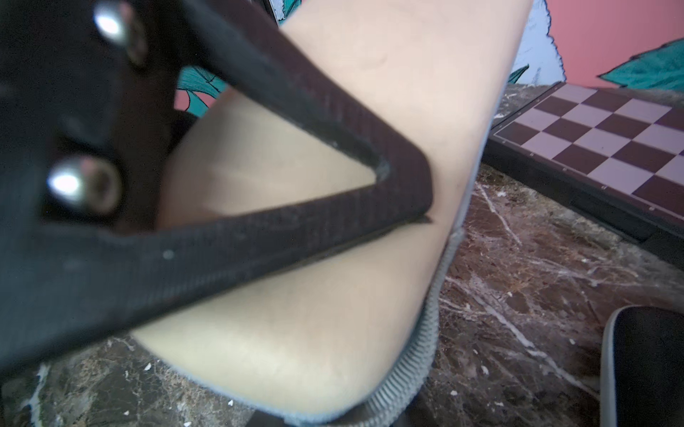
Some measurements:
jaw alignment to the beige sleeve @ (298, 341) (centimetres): left: 0.8 and up: 4.7
